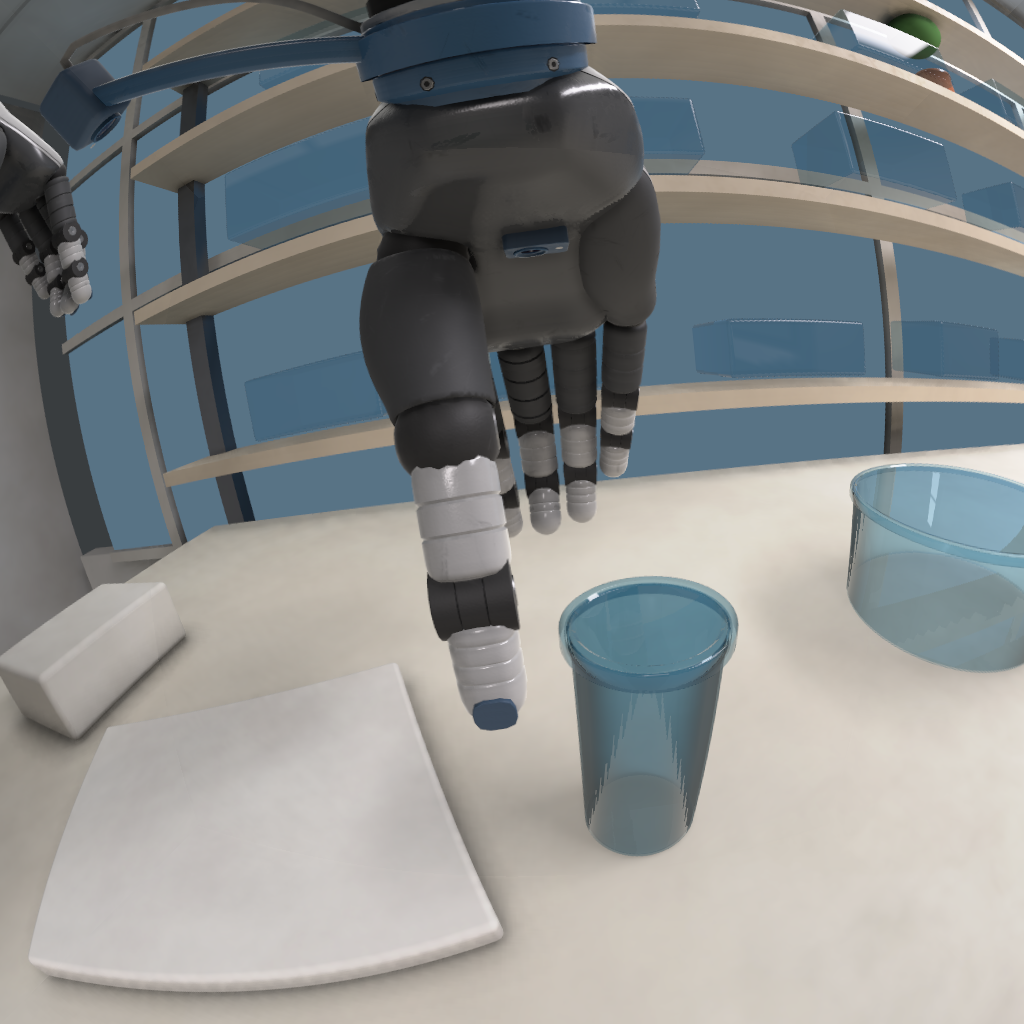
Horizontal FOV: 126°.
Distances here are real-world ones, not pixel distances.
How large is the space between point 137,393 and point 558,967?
65.34 inches

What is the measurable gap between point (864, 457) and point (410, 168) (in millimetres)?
1074

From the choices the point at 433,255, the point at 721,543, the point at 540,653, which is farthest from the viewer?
the point at 721,543

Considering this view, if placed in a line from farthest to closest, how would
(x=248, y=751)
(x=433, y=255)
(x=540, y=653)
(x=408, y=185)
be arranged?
(x=540, y=653) → (x=248, y=751) → (x=433, y=255) → (x=408, y=185)

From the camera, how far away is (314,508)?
3.991ft

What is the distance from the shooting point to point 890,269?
0.842 metres

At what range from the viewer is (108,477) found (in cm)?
124.6

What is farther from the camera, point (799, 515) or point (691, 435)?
point (691, 435)

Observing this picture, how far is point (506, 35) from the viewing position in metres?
0.062

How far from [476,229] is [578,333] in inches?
3.18

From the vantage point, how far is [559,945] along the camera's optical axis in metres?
0.151

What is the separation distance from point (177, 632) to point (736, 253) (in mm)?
1323

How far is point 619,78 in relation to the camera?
2.571 feet

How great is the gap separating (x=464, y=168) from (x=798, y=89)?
4.323 feet

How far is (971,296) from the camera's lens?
834mm

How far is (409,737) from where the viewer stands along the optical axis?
282 mm

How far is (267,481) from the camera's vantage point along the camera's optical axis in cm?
120.1

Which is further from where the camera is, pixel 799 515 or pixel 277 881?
pixel 799 515

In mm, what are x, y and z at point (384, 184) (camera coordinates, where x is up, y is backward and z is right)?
(94, -106, -36)

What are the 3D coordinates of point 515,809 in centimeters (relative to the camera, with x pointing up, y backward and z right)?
(-17.9, -24.0, 0.2)

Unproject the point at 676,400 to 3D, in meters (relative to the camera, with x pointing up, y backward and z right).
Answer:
(0.195, -0.761, 0.288)

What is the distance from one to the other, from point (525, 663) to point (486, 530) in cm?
28.5

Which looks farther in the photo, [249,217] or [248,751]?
[249,217]
